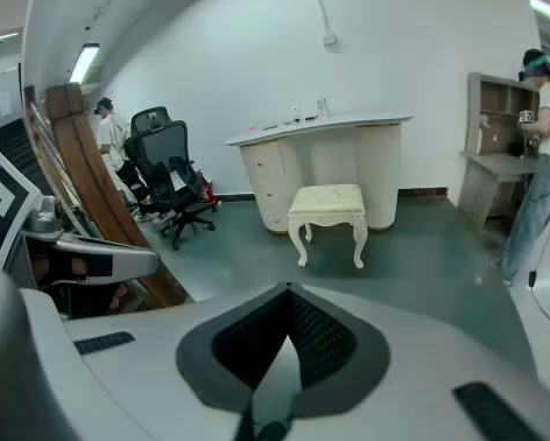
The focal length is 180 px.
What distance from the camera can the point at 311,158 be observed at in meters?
1.386

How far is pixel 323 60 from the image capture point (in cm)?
91.0

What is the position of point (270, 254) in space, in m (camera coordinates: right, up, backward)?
(-0.028, -0.231, -1.176)

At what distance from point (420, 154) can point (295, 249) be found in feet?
3.930

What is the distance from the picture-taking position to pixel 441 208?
3.417 feet

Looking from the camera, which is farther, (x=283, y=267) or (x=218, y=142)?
(x=218, y=142)

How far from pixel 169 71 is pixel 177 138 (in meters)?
0.903

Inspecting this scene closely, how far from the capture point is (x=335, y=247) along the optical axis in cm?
107.9

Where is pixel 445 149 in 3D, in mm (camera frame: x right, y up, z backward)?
(1308, 509, -930)

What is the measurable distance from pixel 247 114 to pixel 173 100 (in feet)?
3.062

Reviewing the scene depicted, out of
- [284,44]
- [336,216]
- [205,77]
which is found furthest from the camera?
[205,77]

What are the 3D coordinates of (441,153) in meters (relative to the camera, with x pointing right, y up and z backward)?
(1.279, 0.487, -0.960)

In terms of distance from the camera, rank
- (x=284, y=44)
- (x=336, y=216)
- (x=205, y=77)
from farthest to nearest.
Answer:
(x=205, y=77)
(x=284, y=44)
(x=336, y=216)

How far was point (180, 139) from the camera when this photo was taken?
1.247 m

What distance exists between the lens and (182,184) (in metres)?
1.336

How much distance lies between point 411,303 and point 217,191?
78.53 inches

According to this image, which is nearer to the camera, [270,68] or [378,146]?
[378,146]

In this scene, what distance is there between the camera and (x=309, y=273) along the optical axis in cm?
97.7

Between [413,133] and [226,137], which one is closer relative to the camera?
[413,133]

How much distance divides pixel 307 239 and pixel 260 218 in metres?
0.525

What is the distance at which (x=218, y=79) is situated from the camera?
1.221m

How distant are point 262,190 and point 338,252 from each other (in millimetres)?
625

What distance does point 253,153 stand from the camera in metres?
0.997
